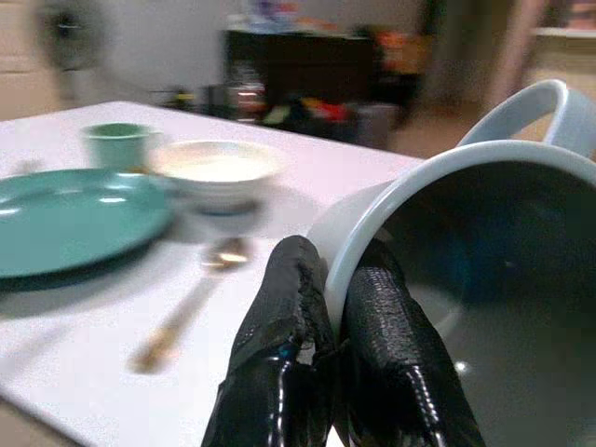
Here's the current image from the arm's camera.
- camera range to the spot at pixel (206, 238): 16.1in.
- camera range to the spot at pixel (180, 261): 14.6in.
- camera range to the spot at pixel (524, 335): 4.6in.
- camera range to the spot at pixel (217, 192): 16.1in.
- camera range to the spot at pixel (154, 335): 11.3in.
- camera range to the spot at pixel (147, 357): 10.5in.
